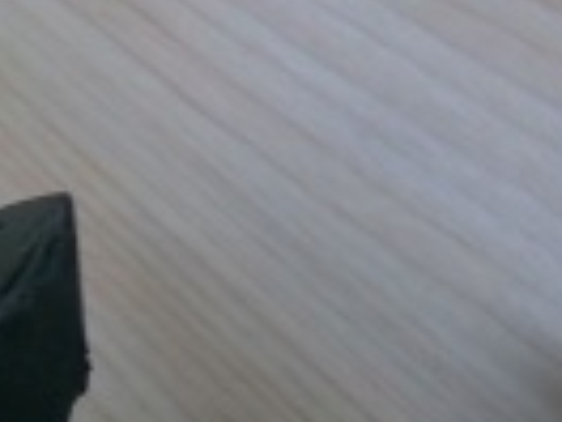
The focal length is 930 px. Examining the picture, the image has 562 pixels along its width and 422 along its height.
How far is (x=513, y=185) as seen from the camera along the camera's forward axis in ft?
0.43

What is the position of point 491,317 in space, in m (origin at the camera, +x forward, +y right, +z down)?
(0.125, 0.029, 0.014)

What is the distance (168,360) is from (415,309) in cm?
3.4

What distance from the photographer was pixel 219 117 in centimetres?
13.5

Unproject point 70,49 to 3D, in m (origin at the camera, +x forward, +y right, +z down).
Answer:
(0.139, -0.031, -0.024)

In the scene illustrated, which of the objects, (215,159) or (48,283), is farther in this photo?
(215,159)

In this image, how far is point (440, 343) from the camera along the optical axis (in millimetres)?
124

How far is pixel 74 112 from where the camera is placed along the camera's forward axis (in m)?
0.14

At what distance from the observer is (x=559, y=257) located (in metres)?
0.13

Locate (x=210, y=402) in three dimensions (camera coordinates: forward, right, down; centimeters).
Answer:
(12.2, -0.9, 2.5)

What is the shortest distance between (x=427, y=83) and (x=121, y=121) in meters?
0.04

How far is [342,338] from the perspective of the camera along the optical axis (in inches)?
4.89

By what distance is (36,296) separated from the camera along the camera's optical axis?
0.269 feet

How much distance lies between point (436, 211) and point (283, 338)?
28 mm

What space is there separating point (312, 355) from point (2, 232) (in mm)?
50

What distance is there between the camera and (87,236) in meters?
0.13

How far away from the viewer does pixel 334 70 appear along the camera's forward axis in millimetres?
137

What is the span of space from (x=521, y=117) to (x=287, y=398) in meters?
0.05

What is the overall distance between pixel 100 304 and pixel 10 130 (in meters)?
0.03
